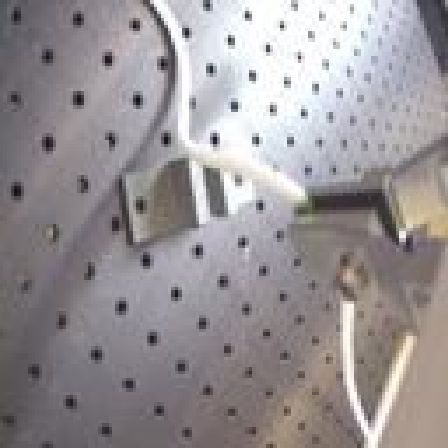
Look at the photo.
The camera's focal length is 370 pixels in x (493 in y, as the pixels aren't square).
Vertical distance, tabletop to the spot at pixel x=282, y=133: 0.0 inches
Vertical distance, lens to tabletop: 7.6 inches
